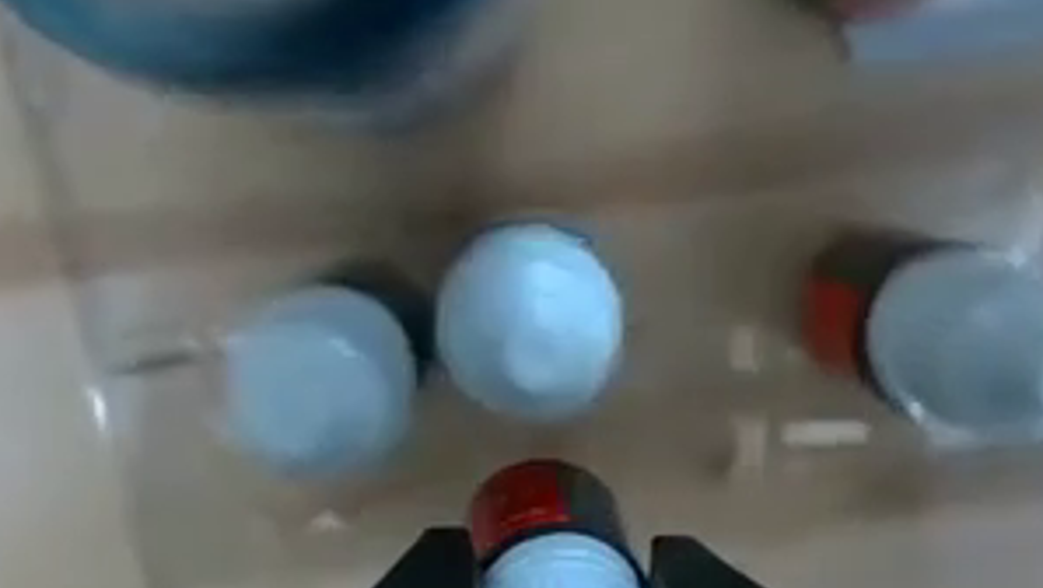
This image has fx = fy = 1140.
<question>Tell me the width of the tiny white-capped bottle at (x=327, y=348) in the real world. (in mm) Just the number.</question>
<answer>18</answer>
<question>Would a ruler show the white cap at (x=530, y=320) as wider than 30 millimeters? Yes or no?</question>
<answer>no</answer>
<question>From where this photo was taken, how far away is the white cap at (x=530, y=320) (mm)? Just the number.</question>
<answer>100</answer>
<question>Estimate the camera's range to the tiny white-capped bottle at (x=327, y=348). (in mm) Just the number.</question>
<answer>101</answer>
